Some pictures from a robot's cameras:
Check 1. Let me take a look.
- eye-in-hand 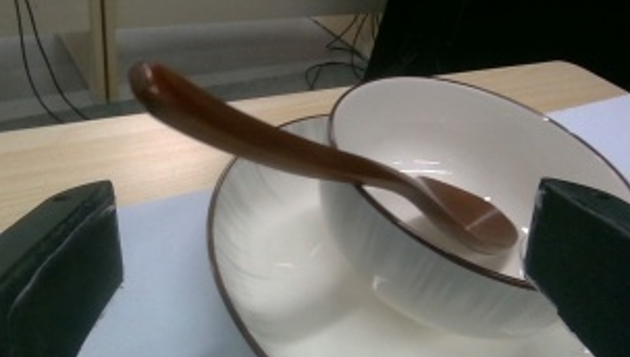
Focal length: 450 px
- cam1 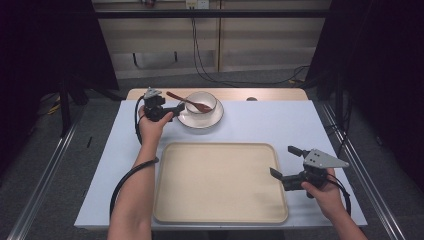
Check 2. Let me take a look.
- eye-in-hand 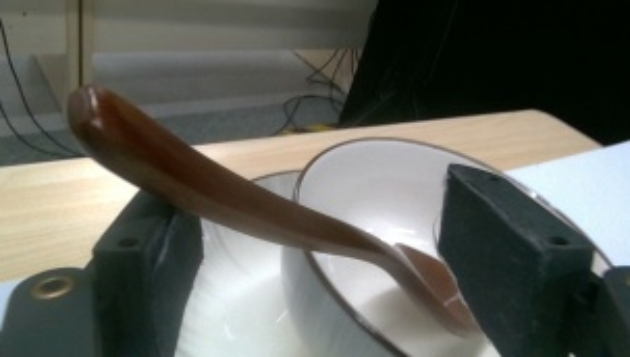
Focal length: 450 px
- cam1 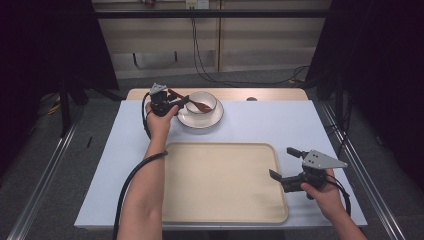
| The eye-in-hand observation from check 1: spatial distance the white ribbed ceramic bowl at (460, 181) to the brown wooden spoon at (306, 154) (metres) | 0.12 |
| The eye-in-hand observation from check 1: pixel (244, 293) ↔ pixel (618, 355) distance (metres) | 0.12 |
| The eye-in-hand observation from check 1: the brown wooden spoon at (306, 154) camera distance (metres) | 0.12 |
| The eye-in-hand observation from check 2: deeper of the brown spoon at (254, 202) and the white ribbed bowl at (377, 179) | white ribbed bowl |
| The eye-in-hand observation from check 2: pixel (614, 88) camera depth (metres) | 1.14 |
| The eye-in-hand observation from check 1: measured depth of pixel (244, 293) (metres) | 0.17 |
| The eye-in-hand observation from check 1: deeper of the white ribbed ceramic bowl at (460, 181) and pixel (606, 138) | pixel (606, 138) |
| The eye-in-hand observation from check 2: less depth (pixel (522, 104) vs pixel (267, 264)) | pixel (267, 264) |
